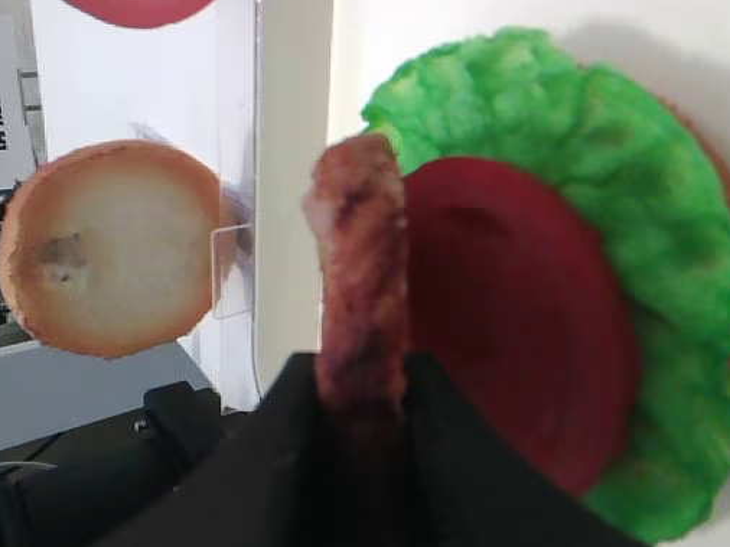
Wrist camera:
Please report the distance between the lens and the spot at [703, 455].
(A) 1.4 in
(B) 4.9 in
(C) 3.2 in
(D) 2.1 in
B
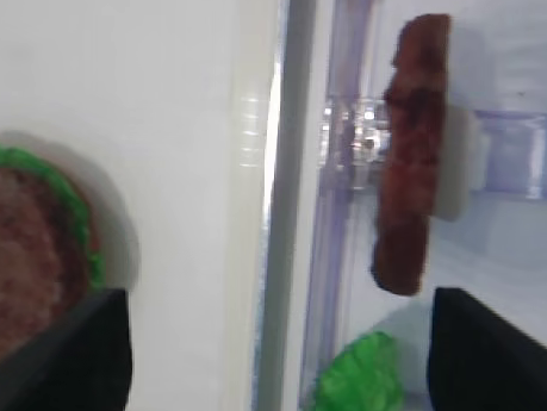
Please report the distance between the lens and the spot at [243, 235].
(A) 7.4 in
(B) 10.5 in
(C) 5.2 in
B
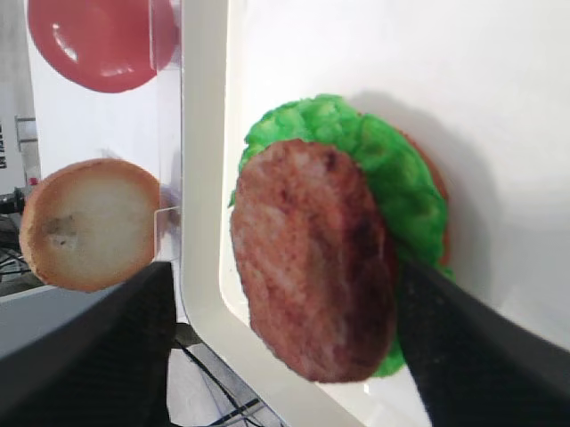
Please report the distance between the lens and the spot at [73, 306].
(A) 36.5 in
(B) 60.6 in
A
